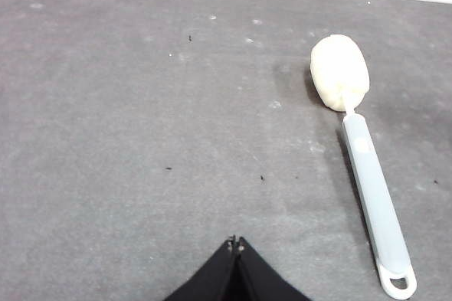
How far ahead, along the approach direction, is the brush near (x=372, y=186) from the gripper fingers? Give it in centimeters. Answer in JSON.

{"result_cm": 11.4}

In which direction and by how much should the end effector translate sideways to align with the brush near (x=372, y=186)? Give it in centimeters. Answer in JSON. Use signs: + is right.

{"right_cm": 9.7}

